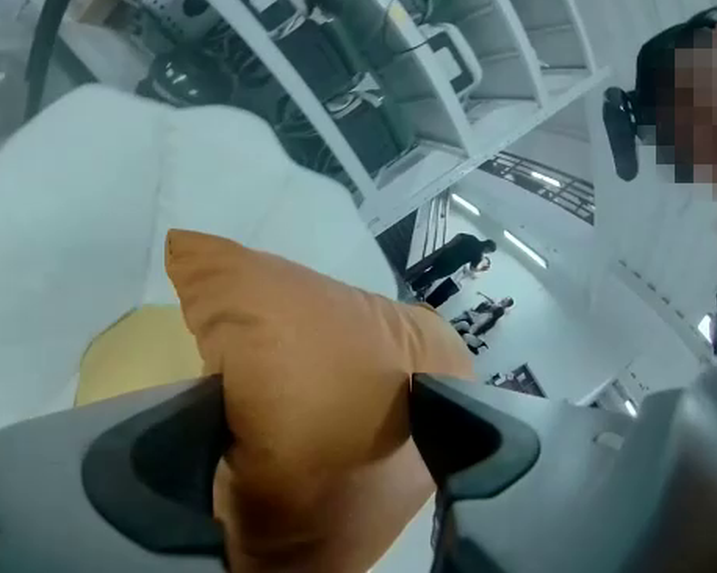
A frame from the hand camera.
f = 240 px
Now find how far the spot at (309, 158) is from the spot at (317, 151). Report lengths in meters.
Roughly 0.069 metres
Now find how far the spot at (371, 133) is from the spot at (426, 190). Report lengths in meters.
Roughly 0.296 metres
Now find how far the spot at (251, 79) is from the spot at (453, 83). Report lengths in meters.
Roughly 0.899 metres
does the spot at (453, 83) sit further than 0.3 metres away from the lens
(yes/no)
Yes
